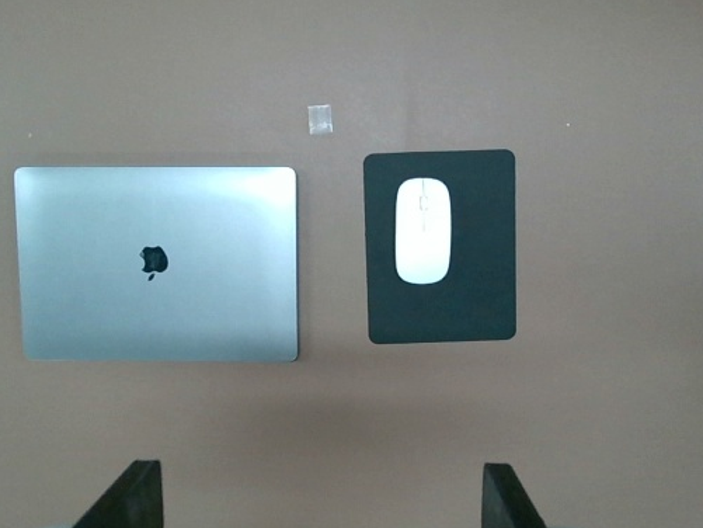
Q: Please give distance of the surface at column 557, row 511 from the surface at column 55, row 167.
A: 678 millimetres
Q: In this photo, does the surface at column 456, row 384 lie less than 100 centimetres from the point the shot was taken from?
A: Yep
